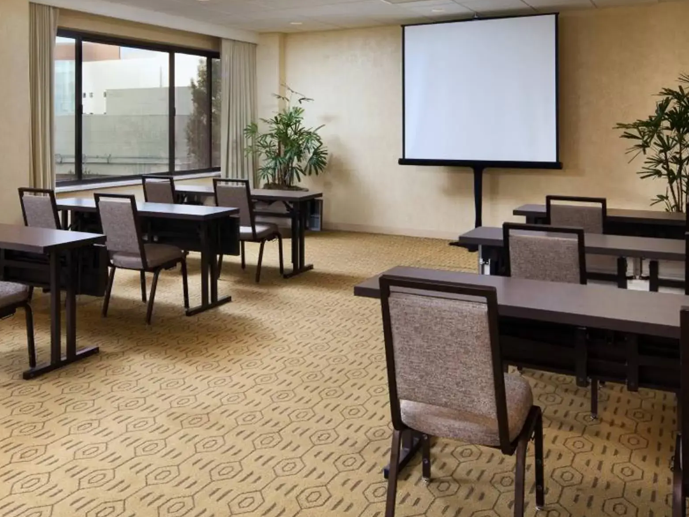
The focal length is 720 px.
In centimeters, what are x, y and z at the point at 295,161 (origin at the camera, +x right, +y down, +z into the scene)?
(-69, -136, 993)

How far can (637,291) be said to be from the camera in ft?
9.57

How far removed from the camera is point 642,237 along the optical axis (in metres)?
4.95

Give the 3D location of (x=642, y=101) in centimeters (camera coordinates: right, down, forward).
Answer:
(336, -179, 823)

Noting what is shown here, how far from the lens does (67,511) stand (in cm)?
274

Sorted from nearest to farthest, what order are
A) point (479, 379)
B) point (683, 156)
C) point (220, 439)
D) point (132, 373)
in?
1. point (479, 379)
2. point (220, 439)
3. point (132, 373)
4. point (683, 156)

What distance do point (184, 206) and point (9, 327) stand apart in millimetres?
1822

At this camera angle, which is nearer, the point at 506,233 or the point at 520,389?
the point at 520,389

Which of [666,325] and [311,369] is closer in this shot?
[666,325]

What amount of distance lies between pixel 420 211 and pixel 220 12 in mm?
3702

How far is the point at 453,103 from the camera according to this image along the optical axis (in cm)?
896

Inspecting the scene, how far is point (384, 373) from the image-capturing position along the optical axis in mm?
4348

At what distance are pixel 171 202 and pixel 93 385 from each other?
319cm

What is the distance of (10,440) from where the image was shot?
333 centimetres

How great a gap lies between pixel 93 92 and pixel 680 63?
263 inches

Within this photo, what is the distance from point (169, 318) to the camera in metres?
5.54

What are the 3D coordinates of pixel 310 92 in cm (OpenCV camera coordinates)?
(-49, -240, 1023)

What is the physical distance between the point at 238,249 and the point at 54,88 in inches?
112

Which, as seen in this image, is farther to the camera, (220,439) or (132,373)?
(132,373)

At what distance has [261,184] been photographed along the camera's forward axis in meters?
10.3

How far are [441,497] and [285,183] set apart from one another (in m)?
7.36

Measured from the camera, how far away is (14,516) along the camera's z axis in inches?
106

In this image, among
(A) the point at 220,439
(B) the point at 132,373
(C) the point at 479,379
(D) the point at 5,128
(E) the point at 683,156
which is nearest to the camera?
(C) the point at 479,379
